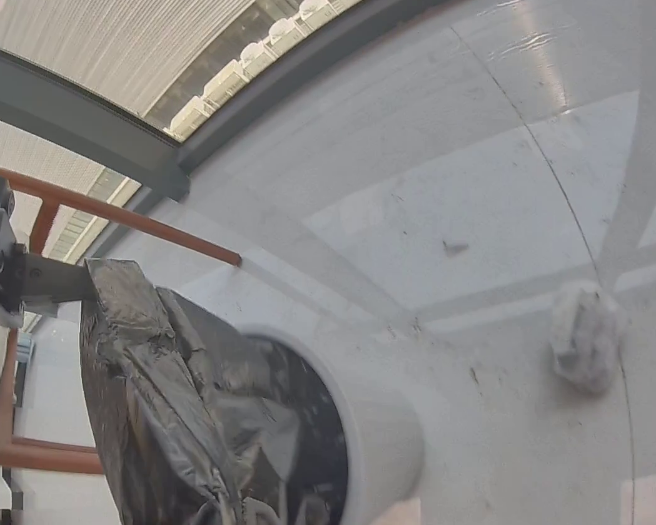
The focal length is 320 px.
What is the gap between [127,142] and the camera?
0.71m

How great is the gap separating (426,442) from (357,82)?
602 millimetres

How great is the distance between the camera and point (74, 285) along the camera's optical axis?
15.3 centimetres

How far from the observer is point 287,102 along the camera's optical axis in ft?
2.37

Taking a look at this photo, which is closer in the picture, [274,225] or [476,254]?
[476,254]

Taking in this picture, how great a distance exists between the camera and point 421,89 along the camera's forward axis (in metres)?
0.52

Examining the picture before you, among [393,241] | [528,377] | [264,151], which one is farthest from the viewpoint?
[264,151]

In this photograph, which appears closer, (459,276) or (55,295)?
(55,295)

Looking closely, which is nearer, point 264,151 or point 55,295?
point 55,295

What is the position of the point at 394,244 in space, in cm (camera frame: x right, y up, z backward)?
(9.4, 2.6, -47.3)

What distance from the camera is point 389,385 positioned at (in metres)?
0.42

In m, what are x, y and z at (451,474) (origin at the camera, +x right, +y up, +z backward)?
(0.164, -0.242, -0.341)

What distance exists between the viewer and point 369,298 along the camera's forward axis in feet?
1.53

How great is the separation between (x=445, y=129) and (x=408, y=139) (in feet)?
0.19

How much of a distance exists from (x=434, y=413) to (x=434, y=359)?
0.219ft

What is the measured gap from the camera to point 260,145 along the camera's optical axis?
72.1cm

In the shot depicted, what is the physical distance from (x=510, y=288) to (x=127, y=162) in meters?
0.82

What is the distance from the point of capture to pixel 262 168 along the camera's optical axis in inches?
27.04

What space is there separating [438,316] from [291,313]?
23.2cm

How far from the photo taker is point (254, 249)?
2.026 ft

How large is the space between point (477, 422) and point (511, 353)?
8.9 cm

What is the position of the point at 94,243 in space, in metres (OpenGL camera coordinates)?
(-0.997, 0.127, -1.189)

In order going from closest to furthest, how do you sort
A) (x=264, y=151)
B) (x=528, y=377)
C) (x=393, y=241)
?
1. (x=528, y=377)
2. (x=393, y=241)
3. (x=264, y=151)
